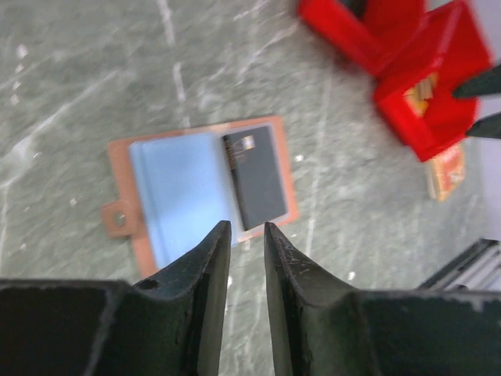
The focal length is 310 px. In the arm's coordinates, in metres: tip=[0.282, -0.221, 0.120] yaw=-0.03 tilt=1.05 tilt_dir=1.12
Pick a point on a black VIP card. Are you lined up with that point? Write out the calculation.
Black VIP card: at (253, 162)
Spot straight below the gripper: (177, 219)
Gap right in the picture ~ 0.071 m
Gap up in the picture ~ 0.049 m
Picture right, in the arm's axes = (cos(yaw), sin(yaw)) = (cos(-0.03), sin(-0.03)) = (1.000, -0.030)
Picture up, in the arm's axes = (-sin(yaw), cos(yaw)) = (0.030, 1.000)
Move = gap right * picture right + gap up * picture up = 0.071 * (1.000, -0.030) + 0.049 * (0.030, 1.000) = (0.072, 0.047) m
Target = tip + move = (0.282, -0.221) + (0.072, 0.047) = (0.354, -0.174) m
Distance to move = sqrt(0.072**2 + 0.047**2) = 0.086 m
Lined up (within 0.02 m)? 0.086 >= 0.02, so no
